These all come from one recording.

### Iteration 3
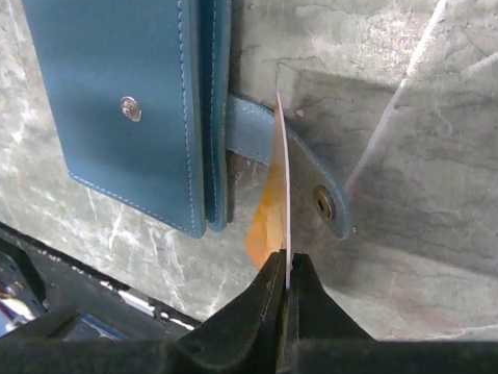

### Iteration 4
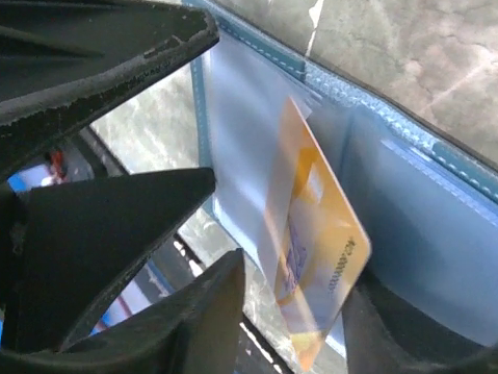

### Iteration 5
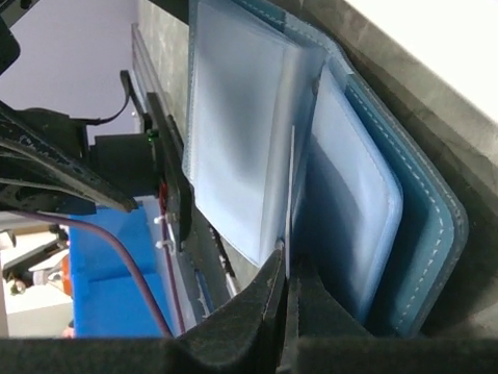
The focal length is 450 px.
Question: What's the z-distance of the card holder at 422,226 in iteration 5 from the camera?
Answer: 95 millimetres.

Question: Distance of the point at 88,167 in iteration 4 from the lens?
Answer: 343 millimetres.

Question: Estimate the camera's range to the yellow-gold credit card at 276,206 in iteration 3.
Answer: 154 millimetres.

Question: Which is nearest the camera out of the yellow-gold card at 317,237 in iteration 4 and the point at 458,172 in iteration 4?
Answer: The point at 458,172 in iteration 4.

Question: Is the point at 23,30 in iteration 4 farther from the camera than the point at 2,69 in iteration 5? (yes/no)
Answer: No.

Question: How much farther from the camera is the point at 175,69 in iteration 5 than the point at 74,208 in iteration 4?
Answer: 218 millimetres.

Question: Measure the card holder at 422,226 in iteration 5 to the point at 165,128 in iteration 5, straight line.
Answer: 390 millimetres.

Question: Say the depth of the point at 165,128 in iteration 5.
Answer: 460 millimetres.

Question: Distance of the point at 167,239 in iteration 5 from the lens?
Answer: 530 millimetres.

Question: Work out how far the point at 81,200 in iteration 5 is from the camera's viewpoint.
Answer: 423 millimetres.

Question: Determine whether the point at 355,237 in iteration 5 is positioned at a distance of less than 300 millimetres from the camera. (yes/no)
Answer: Yes.

